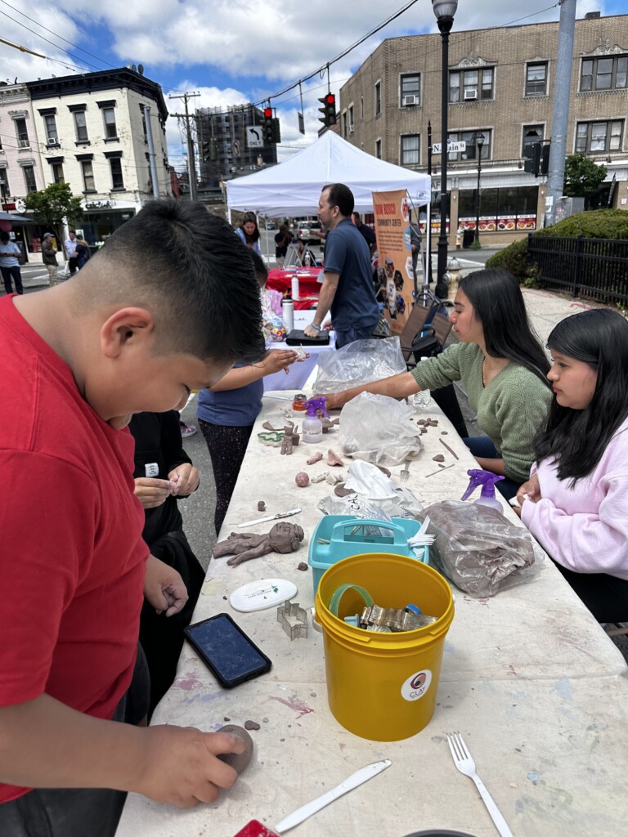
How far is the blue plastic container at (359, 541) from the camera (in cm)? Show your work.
Edge pixels: (308, 560), (421, 526)
True size across the line of sight ≈ 33.9 cm
Size in the image = √((421 - 308)² + (560 - 526)²) = 118 px
Focal length ≈ 530 px
Distance from the camera = focal length · true size / size in the image = 530 · 33.9 / 118 = 152.3 cm
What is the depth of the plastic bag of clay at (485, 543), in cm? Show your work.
Edge pixels: (430, 551), (534, 551)
True size across the line of sight ≈ 30.8 cm
Size in the image = 534 - 430 = 104 px
Distance from the camera = focal length · true size / size in the image = 530 · 30.8 / 104 = 157.0 cm
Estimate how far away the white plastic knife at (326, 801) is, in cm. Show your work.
Edge pixels: (275, 832), (388, 760)
True size across the line of sight ≈ 23.9 cm
Size in the image = √((388 - 275)² + (832 - 760)²) = 134 px
Distance from the camera = focal length · true size / size in the image = 530 · 23.9 / 134 = 94.5 cm
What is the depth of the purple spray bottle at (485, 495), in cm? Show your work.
Edge pixels: (468, 470), (501, 513)
True size across the line of sight ≈ 19.5 cm
Size in the image = √((501 - 468)² + (513 - 470)²) = 54 px
Distance from the camera = focal length · true size / size in the image = 530 · 19.5 / 54 = 191.4 cm
